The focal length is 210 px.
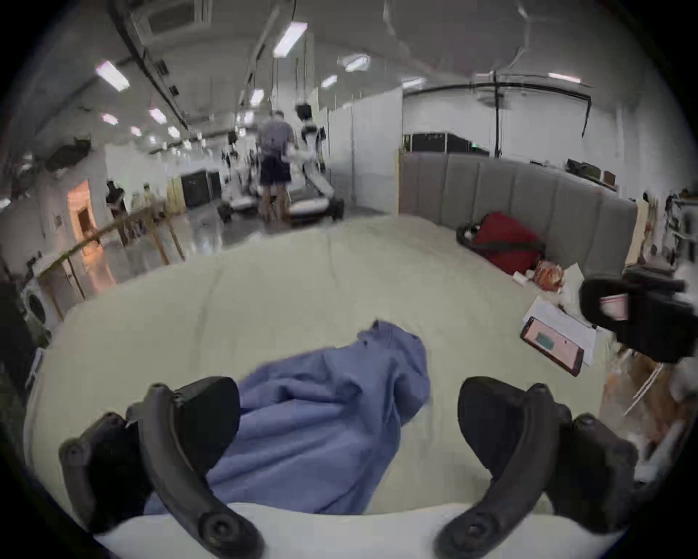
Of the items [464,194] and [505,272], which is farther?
[464,194]

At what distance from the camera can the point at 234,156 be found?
2603 mm

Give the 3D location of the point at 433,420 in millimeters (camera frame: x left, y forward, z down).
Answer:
(-110, 217, 184)

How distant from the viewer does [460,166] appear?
27.23 inches

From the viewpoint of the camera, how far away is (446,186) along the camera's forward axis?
78.5cm

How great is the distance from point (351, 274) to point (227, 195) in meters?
3.438

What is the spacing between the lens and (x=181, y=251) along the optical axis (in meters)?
1.726

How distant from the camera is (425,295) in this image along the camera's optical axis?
1.501ft

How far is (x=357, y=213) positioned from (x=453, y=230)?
2.456 meters

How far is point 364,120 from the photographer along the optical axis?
243.0 centimetres

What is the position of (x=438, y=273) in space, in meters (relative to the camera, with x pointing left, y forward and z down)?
(-0.250, 0.545, -0.019)

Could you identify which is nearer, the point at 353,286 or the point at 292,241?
the point at 353,286

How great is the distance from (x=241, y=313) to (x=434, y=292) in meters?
0.448

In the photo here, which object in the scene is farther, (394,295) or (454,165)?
(454,165)

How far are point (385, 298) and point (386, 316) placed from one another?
6.1 centimetres

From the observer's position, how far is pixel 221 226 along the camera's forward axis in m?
3.105

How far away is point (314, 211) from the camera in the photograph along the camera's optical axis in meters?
2.248
